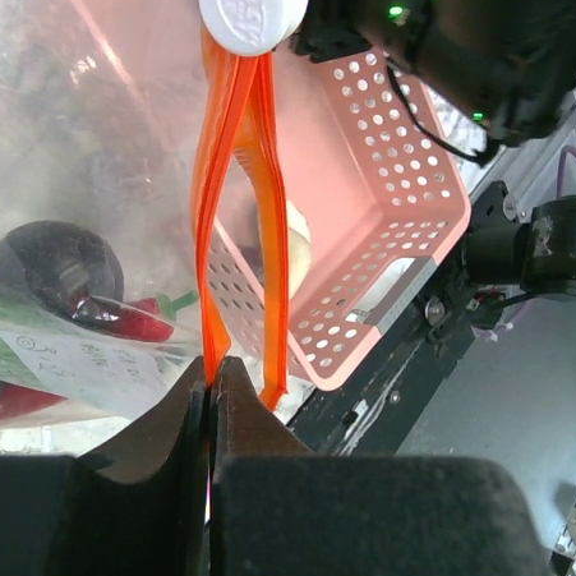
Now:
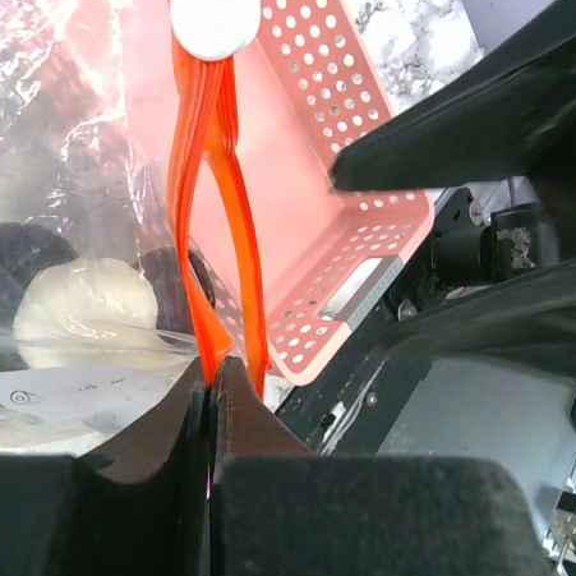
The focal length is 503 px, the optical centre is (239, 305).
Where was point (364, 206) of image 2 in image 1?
[397, 201]
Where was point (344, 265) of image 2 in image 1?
[374, 263]
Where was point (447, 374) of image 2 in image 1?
[472, 372]
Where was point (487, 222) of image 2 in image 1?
[522, 217]
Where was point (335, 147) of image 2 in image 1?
[368, 141]
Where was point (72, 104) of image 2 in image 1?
[102, 98]
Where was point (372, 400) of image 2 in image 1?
[395, 398]
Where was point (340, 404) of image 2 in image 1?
[363, 401]
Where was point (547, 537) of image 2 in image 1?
[563, 534]
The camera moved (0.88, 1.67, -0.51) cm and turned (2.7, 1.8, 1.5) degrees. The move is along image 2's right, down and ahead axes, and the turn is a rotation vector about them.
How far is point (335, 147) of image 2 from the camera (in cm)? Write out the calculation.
In image 1: (368, 141)
Lens distortion: small
Corrected for the turn = (368, 141) rotated by (-2.7, -1.8, -1.5) degrees = (346, 165)
Parallax in y = 165 - 147 = 18 px
Pixels from centre = 165 - 305 = -140 px
Depth = (focal length · move down - pixels from centre · move ahead) / parallax = (503 · 1.67 - (-140) · (-0.51)) / 18 = (840.01 - 71.4) / 18 = 768.61 / 18 = 42.7 cm
